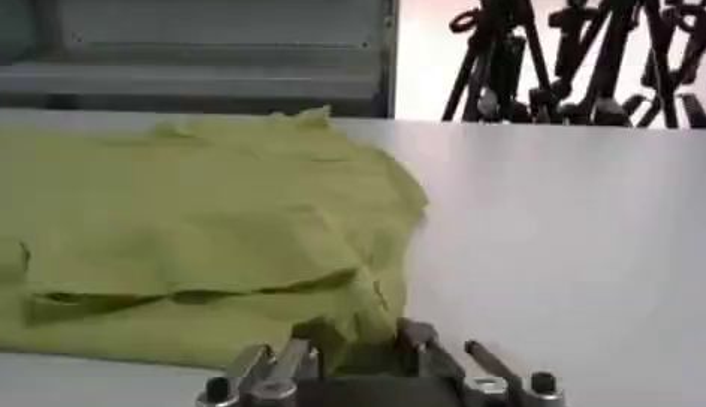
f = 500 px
Q: Distance of point (83,5) from the lens?
A: 1341 mm.
Q: Distance of point (71,201) from the lens?
A: 348 mm.
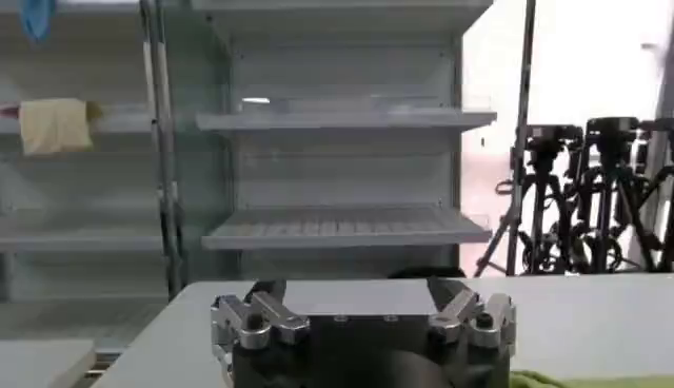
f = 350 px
Q: Distance of point (598,22) from the lens?
A: 1553 mm.
Q: Distance of point (330,74) from the lens?
A: 1367 mm.
